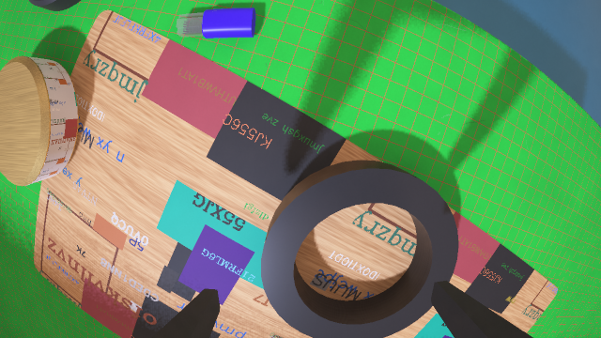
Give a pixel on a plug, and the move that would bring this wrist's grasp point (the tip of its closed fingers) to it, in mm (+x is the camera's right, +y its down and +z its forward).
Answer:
(218, 23), offset (-53, -124, 26)

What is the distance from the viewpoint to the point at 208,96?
5.71 inches

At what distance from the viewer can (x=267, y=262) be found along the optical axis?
13.8cm

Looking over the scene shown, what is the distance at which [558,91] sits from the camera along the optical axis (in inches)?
5.64

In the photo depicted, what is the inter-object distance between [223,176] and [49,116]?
0.369 ft

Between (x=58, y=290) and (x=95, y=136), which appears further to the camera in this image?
(x=58, y=290)

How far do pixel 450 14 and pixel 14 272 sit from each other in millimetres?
436

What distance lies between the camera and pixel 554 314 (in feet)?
0.61

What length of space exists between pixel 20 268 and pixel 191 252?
217 millimetres

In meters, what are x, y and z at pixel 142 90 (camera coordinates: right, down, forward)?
(-0.092, -0.046, 0.144)

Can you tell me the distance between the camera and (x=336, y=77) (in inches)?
5.67

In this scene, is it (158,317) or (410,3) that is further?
(158,317)

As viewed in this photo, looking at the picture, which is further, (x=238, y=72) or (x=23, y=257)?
(x=23, y=257)

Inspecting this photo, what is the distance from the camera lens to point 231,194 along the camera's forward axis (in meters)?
0.16

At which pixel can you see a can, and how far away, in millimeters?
(36, 119), 111 millimeters

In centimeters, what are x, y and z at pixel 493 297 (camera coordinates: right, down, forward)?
(15.4, 10.2, 17.4)

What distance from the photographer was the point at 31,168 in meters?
0.12

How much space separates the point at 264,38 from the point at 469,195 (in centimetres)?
15.4

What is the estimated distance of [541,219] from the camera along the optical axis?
16.2 centimetres
